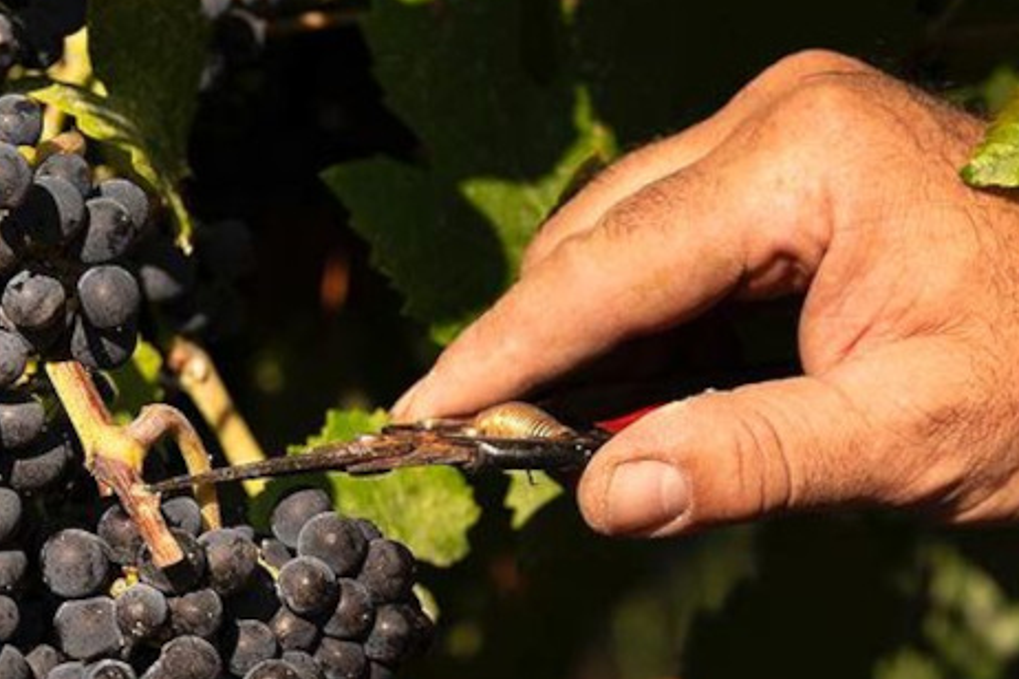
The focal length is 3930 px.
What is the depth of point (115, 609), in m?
0.673
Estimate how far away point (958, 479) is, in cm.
79.1
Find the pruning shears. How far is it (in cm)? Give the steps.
Position in the image: (433, 448)
Edges: (157, 486), (638, 411)
Apparent size = sqrt((638 - 157)^2 + (486 - 411)^2) = 487 px
Actual size ≈ 9.0 cm
Distance = focal length * actual size / apparent size = 3930 * 9.0 / 487 = 72.6 cm
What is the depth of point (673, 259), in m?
0.751
